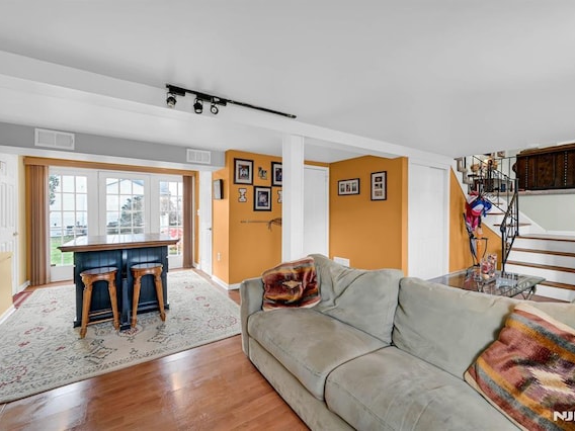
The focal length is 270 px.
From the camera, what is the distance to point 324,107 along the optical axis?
255 cm

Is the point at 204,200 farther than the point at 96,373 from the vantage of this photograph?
Yes

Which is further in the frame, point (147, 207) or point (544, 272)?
point (147, 207)

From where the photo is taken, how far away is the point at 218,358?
2341 millimetres

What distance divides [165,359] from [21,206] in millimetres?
3941

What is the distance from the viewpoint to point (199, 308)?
136 inches

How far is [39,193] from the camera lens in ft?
14.6

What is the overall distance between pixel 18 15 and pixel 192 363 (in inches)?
96.7

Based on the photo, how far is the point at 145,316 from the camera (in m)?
3.24

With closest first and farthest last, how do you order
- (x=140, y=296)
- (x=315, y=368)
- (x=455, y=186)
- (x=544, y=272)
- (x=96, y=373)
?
(x=315, y=368), (x=96, y=373), (x=140, y=296), (x=544, y=272), (x=455, y=186)

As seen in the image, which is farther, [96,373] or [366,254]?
[366,254]

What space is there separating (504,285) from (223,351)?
2.98 meters

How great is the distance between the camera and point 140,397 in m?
1.86

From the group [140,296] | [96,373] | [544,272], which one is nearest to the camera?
[96,373]

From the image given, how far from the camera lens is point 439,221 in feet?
15.1

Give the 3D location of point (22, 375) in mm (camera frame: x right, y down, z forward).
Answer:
(-1989, 1208, 2073)

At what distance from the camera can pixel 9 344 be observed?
2525 millimetres

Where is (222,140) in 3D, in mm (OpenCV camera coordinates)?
(-864, -1001, 3635)

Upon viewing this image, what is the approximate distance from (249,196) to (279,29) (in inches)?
119

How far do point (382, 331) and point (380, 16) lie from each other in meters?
1.80

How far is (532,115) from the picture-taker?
271 centimetres

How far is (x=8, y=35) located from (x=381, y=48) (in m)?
2.11

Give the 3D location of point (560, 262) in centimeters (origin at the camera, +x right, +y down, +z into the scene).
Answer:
(399, 69, 393)
